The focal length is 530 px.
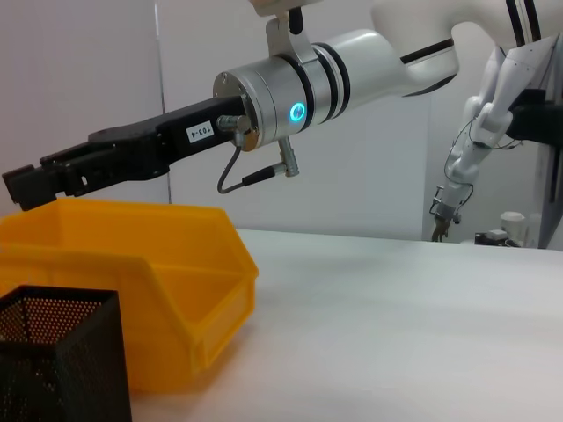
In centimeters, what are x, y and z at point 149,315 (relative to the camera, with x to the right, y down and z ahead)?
(-9.3, 7.5, 39.5)

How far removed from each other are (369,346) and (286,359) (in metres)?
0.08

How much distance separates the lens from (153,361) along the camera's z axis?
0.41 metres

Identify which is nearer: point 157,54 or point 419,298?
point 419,298

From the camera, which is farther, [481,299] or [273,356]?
[481,299]

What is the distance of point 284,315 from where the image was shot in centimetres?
56.1

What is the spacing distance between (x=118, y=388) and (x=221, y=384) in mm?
109

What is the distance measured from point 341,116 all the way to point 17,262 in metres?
0.50

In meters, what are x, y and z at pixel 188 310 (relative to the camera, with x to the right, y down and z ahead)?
(-0.085, 0.096, 0.525)

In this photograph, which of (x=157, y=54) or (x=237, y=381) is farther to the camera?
(x=157, y=54)

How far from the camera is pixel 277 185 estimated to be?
2.721ft

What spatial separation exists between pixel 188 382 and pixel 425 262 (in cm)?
39.5

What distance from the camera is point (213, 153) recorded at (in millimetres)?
839

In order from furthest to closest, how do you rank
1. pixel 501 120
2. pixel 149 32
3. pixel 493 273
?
pixel 501 120
pixel 149 32
pixel 493 273

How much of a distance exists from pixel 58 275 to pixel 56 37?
12.74 inches

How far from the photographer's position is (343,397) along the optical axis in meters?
0.42

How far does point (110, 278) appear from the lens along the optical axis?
395 mm

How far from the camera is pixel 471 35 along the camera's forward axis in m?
2.25

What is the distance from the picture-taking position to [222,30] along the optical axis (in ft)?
2.57

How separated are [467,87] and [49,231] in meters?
2.12

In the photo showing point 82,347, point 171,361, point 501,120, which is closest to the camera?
point 82,347

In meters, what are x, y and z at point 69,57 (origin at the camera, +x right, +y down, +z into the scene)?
(-0.238, -0.181, 0.627)

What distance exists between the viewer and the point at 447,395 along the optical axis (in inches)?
16.67
